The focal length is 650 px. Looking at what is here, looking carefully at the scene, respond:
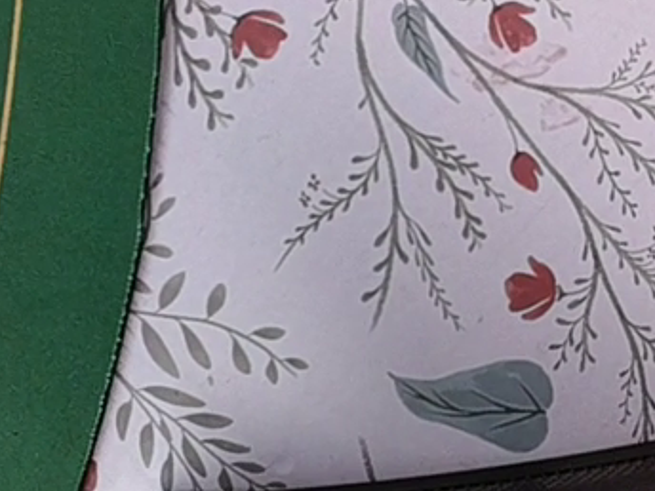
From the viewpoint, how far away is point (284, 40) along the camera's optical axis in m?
0.129

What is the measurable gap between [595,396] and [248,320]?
7.3 centimetres

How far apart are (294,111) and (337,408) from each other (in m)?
0.060

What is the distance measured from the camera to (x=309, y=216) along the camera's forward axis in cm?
12.9

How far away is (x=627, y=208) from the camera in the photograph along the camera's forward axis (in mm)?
125

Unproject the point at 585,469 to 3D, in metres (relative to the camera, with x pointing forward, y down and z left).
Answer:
(0.116, 0.044, -0.051)

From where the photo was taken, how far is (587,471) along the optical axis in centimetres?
11.5

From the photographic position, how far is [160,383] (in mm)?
130

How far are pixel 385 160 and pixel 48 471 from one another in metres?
0.099

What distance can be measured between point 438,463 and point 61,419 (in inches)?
3.18

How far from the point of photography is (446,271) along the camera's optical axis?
5.00 inches

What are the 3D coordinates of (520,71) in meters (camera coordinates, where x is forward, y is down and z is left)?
(0.126, -0.036, -0.039)

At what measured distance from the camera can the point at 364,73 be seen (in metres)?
0.128

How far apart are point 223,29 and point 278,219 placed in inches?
1.65

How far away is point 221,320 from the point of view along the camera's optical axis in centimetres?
13.0

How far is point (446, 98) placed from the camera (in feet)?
0.417

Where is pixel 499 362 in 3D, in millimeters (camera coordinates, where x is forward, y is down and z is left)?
(126, 24, -35)

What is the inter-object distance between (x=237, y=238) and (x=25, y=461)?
7.0 cm
